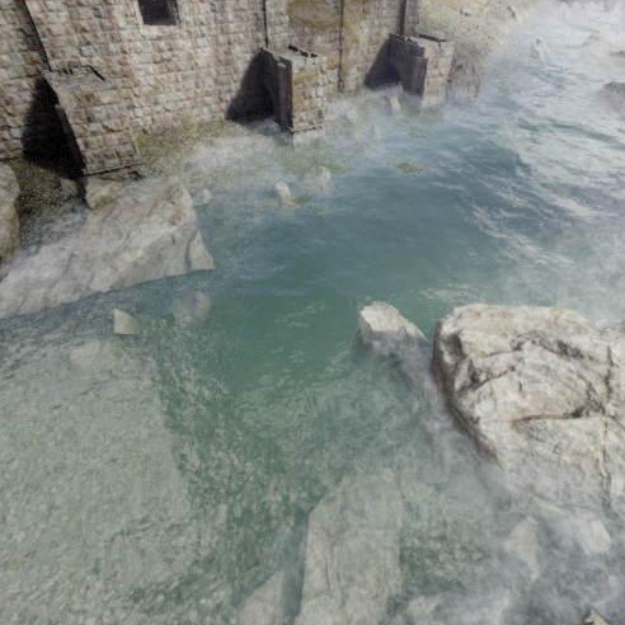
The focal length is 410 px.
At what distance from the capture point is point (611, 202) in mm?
18945

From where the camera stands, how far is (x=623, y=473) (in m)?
8.36

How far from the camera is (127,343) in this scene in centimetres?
1350

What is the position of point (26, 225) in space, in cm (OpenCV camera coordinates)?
(-1083, -326, 1628)

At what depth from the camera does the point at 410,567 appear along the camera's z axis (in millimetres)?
8685

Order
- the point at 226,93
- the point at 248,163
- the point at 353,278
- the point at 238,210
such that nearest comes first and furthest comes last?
1. the point at 353,278
2. the point at 238,210
3. the point at 248,163
4. the point at 226,93

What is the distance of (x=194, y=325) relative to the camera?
14.1 meters

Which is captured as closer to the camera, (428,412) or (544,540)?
(544,540)

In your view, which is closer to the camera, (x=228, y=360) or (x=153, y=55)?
(x=228, y=360)

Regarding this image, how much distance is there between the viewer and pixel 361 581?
833cm

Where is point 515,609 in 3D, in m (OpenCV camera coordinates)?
(4.07, 5.95, 7.68)

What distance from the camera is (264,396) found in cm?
1230

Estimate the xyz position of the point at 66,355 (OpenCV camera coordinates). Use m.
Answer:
(-7.45, 1.33, 12.80)

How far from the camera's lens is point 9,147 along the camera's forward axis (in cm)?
1794

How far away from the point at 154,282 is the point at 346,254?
744 cm

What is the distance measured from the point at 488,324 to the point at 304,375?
5795 mm

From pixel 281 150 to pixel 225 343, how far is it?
12317 millimetres

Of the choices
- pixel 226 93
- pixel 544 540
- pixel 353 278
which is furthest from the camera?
pixel 226 93

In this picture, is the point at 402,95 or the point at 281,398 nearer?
the point at 281,398

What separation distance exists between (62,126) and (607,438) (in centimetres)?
2071

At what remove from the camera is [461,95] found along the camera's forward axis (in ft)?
85.6

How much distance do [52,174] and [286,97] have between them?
11.2m

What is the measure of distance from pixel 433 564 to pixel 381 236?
1264 cm
